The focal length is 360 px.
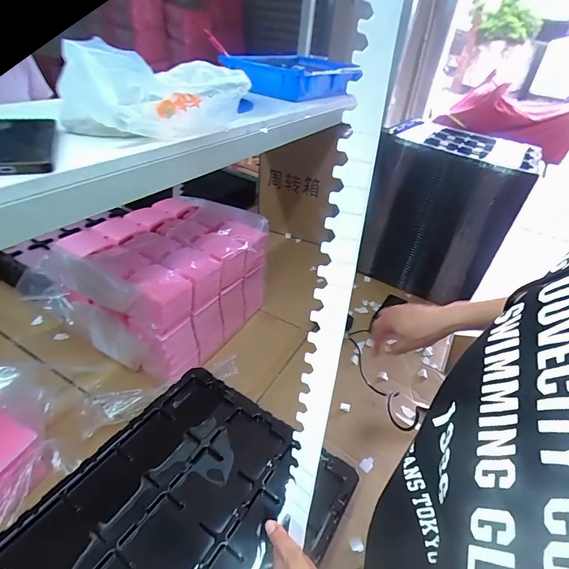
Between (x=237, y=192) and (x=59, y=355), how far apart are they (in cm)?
76.8

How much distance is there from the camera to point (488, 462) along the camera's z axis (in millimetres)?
210

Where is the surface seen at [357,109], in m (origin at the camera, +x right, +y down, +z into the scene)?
(0.054, -0.130, 0.264)

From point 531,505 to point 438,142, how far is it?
88.3 cm

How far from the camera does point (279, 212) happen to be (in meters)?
1.160

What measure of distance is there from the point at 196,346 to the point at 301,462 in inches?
16.71

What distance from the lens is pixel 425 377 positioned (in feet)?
2.538

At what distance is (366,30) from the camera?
24.6 centimetres

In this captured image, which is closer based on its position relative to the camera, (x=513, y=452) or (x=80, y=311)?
(x=513, y=452)

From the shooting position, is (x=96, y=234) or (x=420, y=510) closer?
(x=420, y=510)

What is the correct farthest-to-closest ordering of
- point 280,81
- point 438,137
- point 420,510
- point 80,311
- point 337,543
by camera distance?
point 438,137
point 280,81
point 80,311
point 337,543
point 420,510

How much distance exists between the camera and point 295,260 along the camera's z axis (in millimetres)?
1073

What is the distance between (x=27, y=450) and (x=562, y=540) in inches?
23.53

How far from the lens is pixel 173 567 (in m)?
0.450

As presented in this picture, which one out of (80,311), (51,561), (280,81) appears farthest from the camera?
(280,81)

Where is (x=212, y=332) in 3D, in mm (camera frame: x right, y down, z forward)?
(-151, 101, 747)

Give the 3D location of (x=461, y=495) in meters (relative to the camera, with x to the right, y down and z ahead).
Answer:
(0.108, 0.129, 0.216)

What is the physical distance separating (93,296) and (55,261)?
0.091 metres

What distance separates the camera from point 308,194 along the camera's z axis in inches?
42.52

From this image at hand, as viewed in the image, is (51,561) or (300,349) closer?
(51,561)

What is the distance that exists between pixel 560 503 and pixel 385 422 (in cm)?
52.7

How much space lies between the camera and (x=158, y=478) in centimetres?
50.4

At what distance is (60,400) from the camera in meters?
0.605
